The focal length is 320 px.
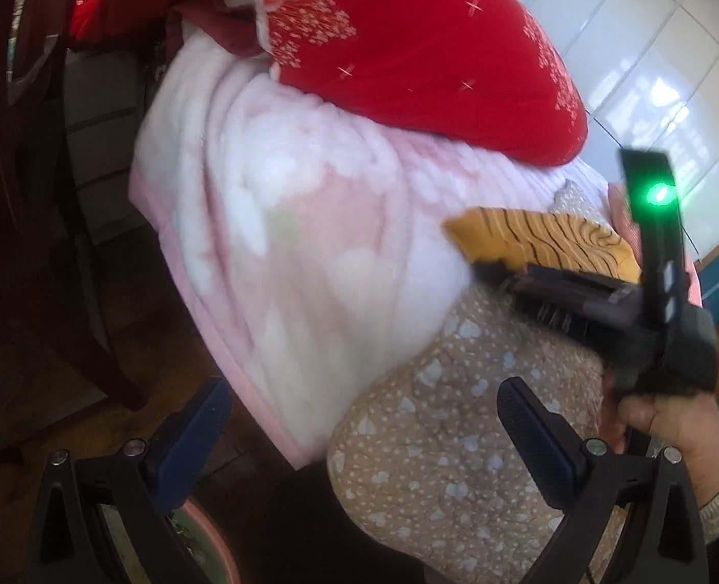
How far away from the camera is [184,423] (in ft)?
0.24

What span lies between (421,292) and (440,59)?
0.24 m

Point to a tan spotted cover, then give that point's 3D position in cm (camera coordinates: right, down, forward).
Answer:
(471, 456), at (7.9, 11.8, 19.2)

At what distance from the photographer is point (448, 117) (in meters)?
0.33

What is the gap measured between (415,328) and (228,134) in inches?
9.05

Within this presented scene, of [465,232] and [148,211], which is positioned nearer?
[465,232]

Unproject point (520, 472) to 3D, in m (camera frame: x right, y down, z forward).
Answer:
(0.119, 0.136, 0.185)

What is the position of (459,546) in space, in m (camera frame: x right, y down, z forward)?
(0.081, 0.209, 0.186)

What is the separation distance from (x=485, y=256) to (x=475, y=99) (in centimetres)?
21.7

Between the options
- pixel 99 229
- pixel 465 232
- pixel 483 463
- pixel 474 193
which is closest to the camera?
pixel 483 463

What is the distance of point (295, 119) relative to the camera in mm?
246

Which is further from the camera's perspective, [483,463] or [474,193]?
[474,193]

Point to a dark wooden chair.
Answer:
(25, 200)

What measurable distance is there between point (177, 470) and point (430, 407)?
17.0cm

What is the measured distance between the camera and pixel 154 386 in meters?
0.49

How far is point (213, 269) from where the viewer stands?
27.6 centimetres

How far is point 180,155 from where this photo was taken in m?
0.25

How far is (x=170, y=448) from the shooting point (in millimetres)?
63

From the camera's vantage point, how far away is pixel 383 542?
0.19 meters
